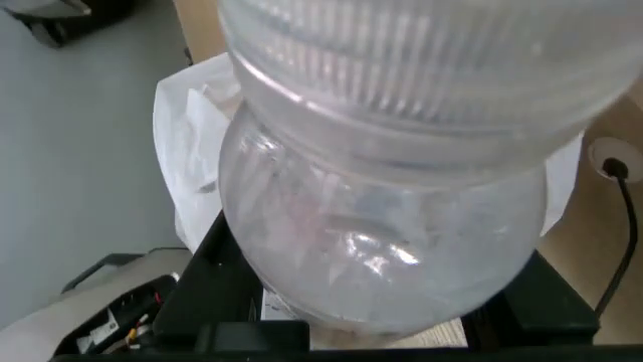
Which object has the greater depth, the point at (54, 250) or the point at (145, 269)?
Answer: the point at (54, 250)
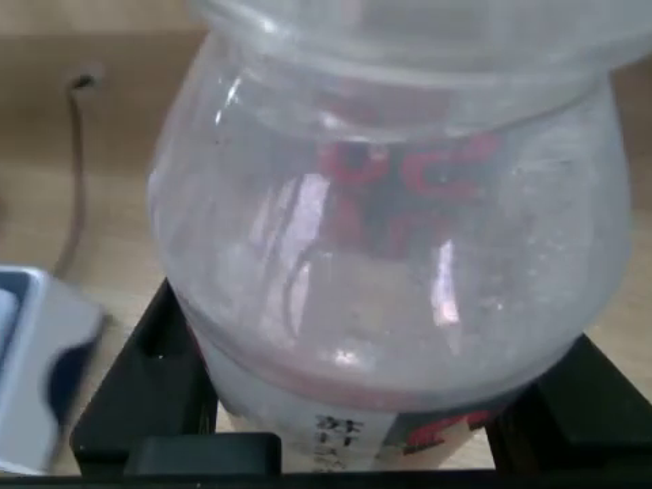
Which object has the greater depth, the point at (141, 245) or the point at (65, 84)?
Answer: the point at (65, 84)
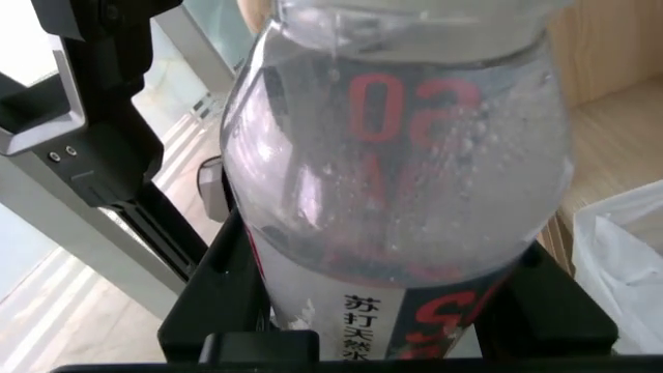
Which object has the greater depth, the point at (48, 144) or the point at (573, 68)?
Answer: the point at (573, 68)
